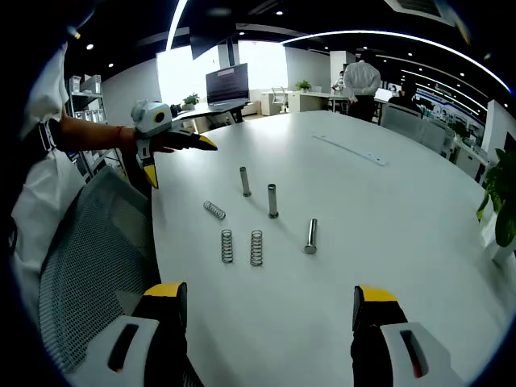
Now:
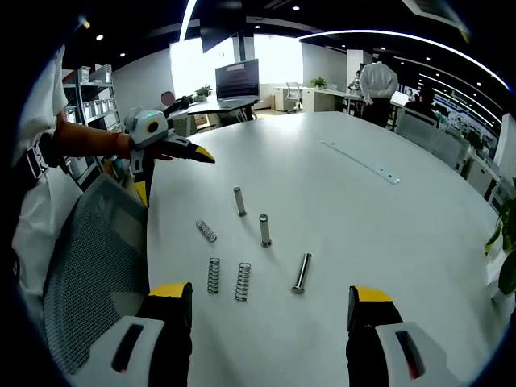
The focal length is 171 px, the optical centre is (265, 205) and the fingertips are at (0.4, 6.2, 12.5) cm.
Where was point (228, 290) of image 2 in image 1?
[242, 259]
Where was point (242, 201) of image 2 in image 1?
[247, 181]
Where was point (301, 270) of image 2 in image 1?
[309, 232]
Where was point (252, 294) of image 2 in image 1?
[266, 259]
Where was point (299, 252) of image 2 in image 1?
[305, 219]
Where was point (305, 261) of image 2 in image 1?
[312, 225]
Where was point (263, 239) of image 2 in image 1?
[270, 211]
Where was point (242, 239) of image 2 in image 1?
[250, 213]
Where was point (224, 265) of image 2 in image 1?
[235, 237]
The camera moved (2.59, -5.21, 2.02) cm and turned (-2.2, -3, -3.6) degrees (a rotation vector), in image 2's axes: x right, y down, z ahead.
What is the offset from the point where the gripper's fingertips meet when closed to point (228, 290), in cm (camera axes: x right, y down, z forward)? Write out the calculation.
Match in image 1: (242, 259)
Lens distortion: too large to triangulate
Estimated depth ≈ 20.4 cm
Right of the camera ≈ -4.9 cm
Down from the camera ≈ 11.3 cm
Offset = (right, down, depth) - fingertips = (-4.9, 11.3, 20.4) - (0.4, 6.2, 12.5) = (-5.3, 5.1, 7.9) cm
Is that point where the fingertips would close? no
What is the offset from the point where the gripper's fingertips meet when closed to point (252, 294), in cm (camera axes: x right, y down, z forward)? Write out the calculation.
Match in image 1: (266, 259)
Lens distortion: too large to triangulate
Estimated depth ≈ 19.8 cm
Right of the camera ≈ -1.6 cm
Down from the camera ≈ 11.4 cm
Offset = (right, down, depth) - fingertips = (-1.6, 11.4, 19.8) - (0.4, 6.2, 12.5) = (-2.0, 5.2, 7.3) cm
Is that point where the fingertips would close? no
